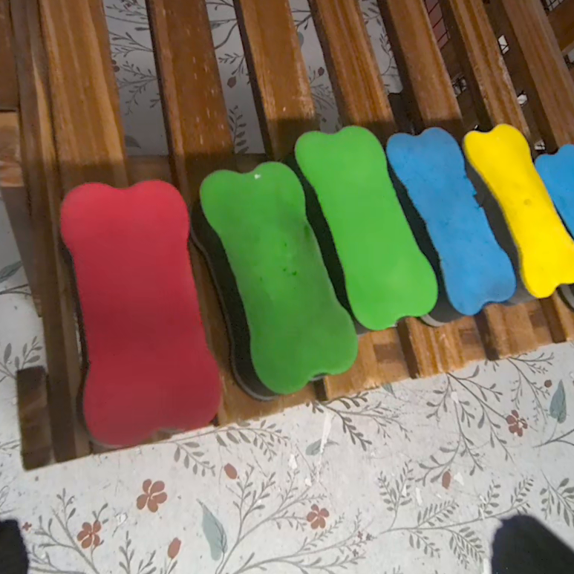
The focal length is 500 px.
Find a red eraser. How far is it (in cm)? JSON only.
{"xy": [154, 376], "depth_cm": 13.4}
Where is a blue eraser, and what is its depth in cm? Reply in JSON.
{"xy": [426, 159], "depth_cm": 19.4}
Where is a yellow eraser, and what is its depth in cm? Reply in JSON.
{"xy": [500, 159], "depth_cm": 20.7}
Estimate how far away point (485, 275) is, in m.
0.187
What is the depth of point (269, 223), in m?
0.162
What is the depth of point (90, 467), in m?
0.276
